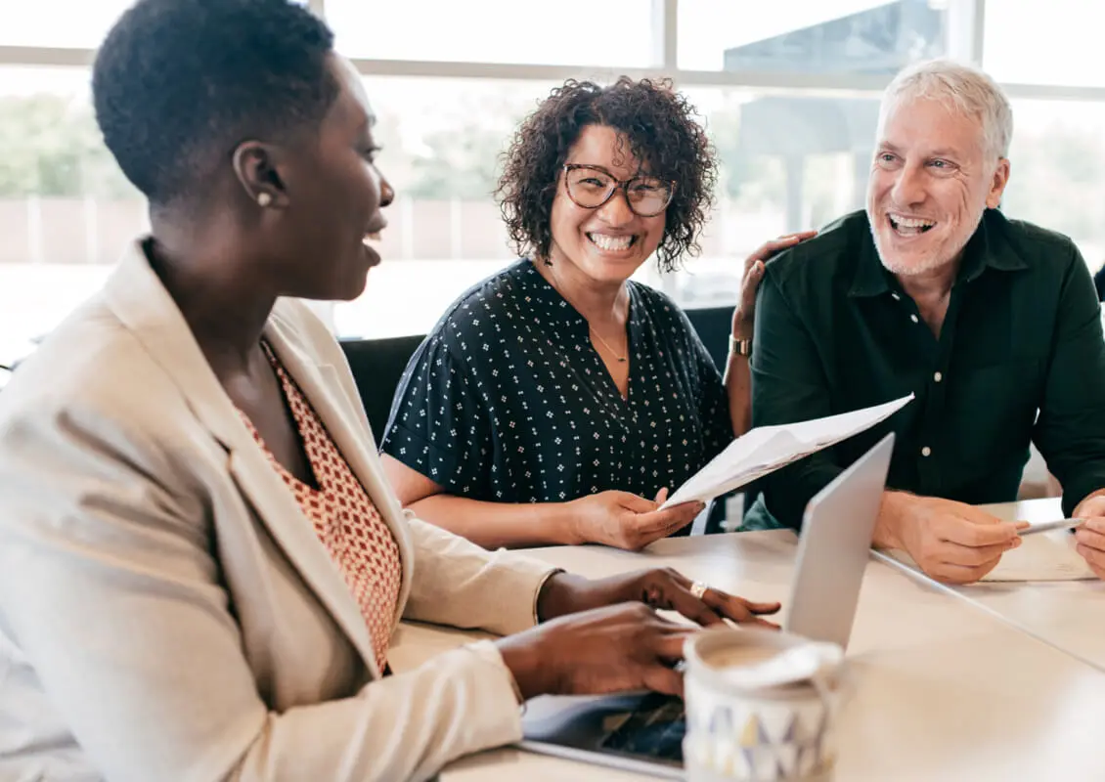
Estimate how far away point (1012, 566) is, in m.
1.484
